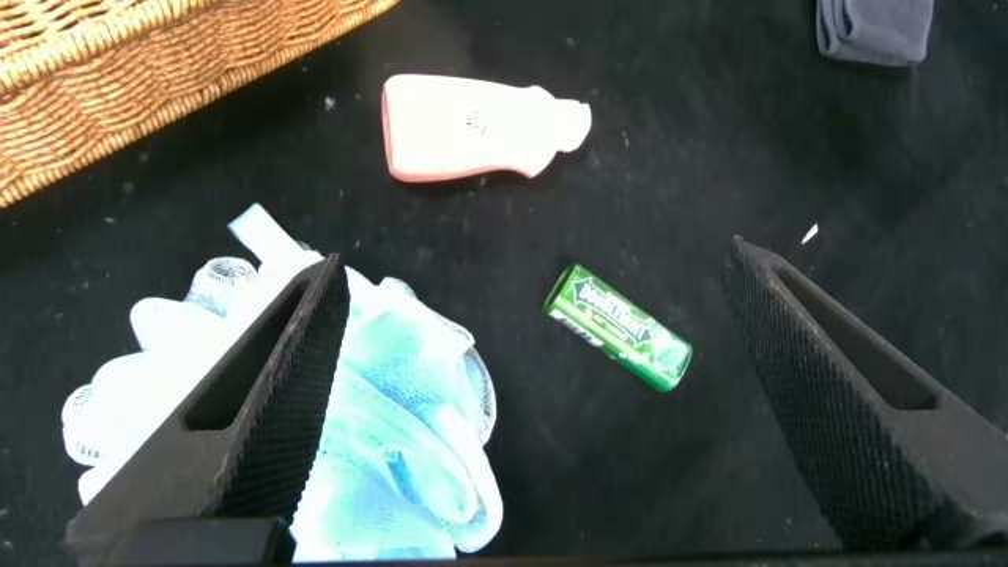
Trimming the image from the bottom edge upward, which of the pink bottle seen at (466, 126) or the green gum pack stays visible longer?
The pink bottle

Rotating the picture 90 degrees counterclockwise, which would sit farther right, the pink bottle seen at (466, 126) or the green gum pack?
The green gum pack

